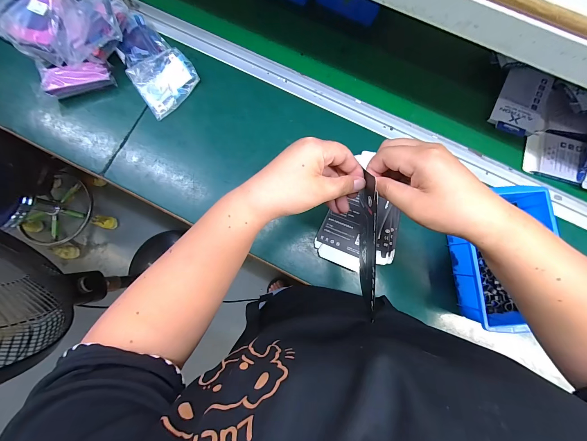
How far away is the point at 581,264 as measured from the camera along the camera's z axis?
0.671 ft

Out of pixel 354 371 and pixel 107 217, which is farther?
pixel 107 217

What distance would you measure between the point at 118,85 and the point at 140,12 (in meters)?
0.145

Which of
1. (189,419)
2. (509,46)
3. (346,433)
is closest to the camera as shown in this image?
(346,433)

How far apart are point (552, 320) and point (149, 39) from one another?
2.217 ft

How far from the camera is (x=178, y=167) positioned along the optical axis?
44.3 centimetres

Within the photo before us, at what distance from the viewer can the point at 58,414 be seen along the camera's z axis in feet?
0.523

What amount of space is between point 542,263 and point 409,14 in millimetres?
297

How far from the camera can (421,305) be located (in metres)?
0.418

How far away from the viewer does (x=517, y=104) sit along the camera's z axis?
447 mm

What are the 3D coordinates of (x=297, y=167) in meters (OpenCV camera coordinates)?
(0.003, -0.047, 0.225)

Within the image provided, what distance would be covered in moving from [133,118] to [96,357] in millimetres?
409

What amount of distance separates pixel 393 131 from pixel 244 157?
27.4 cm

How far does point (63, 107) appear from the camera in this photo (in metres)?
0.450

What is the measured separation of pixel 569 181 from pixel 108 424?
0.674 meters

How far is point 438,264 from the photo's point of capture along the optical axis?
421 millimetres

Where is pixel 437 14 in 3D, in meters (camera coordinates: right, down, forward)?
(0.160, -0.230, 0.283)

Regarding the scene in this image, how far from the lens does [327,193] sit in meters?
0.243

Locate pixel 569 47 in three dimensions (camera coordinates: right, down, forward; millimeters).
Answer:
(279, -175, 257)

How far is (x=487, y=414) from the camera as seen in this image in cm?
13.4

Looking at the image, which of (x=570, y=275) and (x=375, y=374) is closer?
(x=375, y=374)

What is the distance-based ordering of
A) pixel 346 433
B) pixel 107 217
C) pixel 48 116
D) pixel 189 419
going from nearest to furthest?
pixel 346 433 → pixel 189 419 → pixel 48 116 → pixel 107 217
